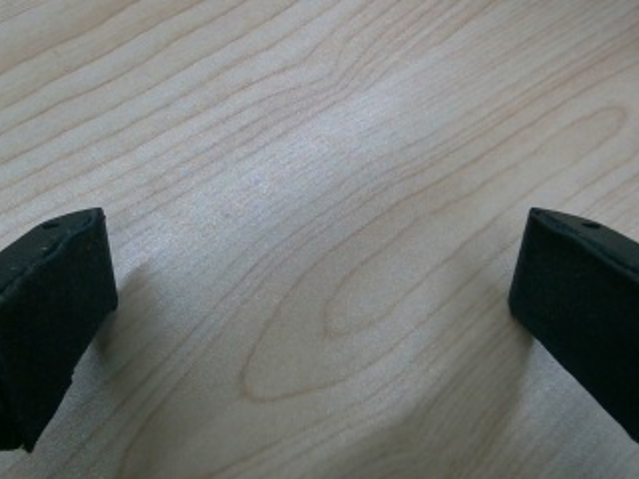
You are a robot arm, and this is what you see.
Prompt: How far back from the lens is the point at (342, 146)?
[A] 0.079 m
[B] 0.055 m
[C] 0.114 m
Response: C

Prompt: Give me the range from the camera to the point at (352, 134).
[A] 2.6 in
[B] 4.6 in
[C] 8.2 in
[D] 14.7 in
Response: B

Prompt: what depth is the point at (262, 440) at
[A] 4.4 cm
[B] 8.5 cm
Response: B

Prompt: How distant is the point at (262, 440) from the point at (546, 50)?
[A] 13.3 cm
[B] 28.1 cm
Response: A

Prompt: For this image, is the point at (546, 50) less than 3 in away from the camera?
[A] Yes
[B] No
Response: B

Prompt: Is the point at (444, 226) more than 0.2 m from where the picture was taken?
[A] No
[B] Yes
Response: A

